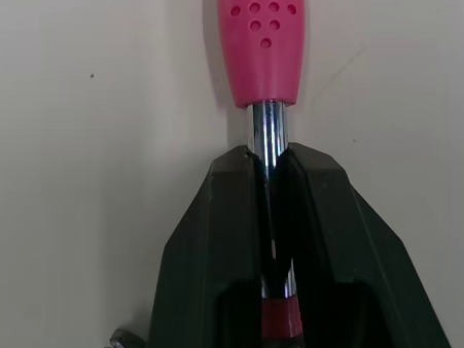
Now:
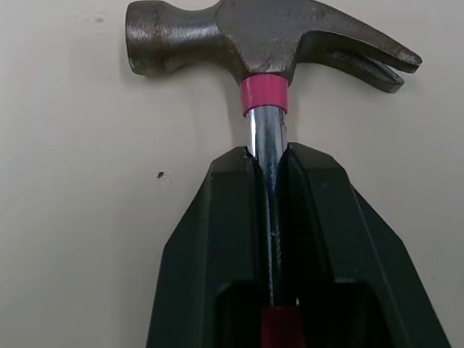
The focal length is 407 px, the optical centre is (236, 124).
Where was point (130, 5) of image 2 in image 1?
out of view
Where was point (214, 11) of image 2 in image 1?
out of view
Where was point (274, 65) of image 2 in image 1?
moved
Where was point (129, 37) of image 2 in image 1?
out of view
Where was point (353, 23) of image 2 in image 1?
out of view
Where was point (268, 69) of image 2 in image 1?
moved
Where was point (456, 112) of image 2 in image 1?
out of view
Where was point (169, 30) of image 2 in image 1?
out of view
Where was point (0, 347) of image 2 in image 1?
out of view
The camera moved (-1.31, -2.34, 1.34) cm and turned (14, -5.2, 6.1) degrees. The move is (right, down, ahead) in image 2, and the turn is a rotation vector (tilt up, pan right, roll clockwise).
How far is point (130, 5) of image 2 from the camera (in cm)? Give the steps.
Match in image 1: out of view, so can't triangulate
Estimated depth ~ 10.6 cm
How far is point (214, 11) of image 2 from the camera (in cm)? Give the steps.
Match in image 1: out of view, so can't triangulate
Estimated depth ~ 10.3 cm
